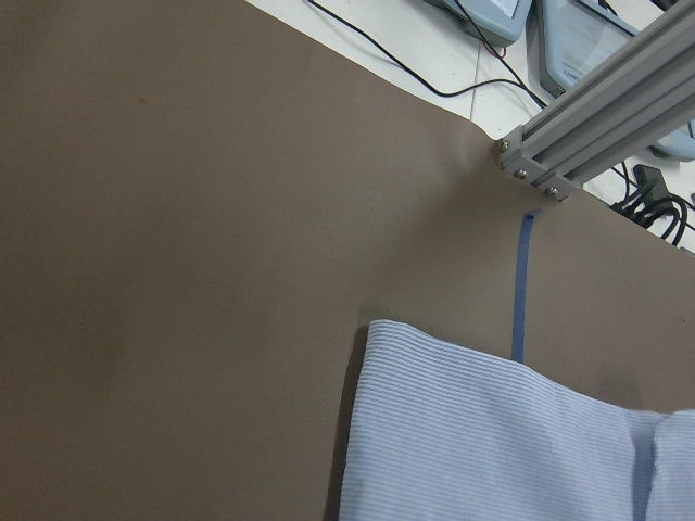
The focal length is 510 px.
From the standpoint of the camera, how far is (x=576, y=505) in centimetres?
30.2

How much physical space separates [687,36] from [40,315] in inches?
14.36

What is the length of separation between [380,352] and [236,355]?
0.079 meters

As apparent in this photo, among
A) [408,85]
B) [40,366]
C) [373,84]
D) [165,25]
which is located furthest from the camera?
[408,85]

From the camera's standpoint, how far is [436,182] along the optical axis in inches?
14.46

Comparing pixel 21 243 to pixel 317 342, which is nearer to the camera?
pixel 21 243

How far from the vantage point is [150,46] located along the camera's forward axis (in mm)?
302

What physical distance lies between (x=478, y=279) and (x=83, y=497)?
0.855ft

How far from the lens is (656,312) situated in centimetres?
43.0

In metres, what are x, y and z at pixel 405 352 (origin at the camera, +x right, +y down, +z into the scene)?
(0.033, 0.051, 0.287)

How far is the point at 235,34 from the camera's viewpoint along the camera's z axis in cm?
33.5

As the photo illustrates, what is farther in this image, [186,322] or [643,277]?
[643,277]

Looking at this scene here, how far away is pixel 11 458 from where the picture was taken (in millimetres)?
202

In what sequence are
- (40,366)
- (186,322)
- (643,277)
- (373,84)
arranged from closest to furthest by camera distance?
(40,366) → (186,322) → (373,84) → (643,277)

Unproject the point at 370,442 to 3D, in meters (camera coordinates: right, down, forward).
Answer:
(0.012, 0.093, 0.262)

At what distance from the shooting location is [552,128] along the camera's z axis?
1.178 feet

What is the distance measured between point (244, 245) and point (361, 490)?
142 mm

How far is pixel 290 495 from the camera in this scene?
0.244 m

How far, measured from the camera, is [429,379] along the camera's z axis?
0.290 metres

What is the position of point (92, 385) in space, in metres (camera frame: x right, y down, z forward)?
(-0.113, 0.054, 0.224)

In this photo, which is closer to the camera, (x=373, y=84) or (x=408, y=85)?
(x=373, y=84)

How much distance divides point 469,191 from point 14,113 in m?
0.289

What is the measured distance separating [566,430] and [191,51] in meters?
0.333
